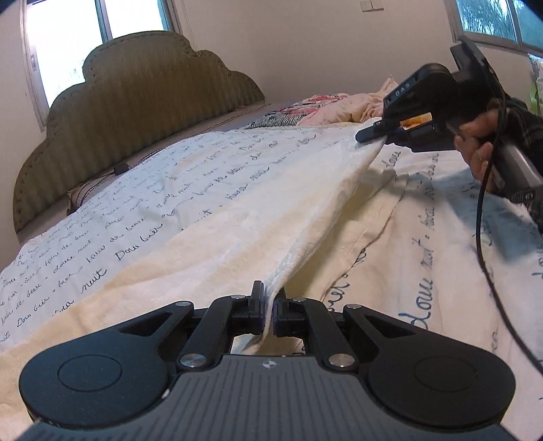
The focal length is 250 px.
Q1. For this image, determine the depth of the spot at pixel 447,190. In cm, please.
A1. 22.2 cm

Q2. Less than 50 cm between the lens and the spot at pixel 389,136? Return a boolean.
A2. true

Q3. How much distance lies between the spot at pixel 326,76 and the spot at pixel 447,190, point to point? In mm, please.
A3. 1793 mm

